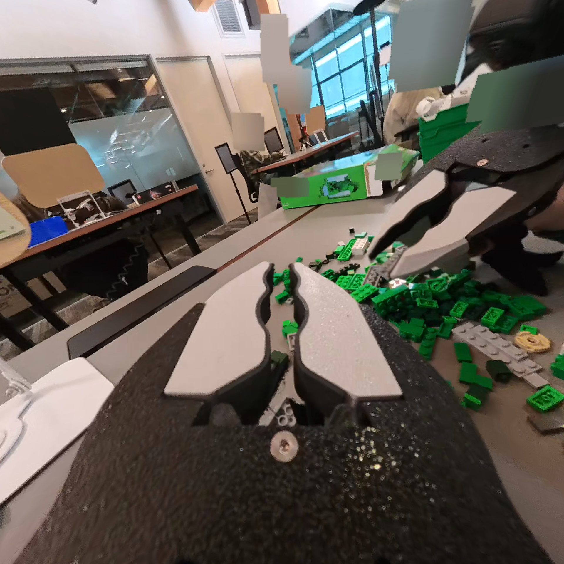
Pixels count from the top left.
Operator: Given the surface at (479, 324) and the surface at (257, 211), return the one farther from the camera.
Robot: The surface at (257, 211) is further.
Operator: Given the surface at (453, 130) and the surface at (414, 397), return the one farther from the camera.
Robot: The surface at (453, 130) is further.
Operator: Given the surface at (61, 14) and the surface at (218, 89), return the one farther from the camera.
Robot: The surface at (218, 89) is further.
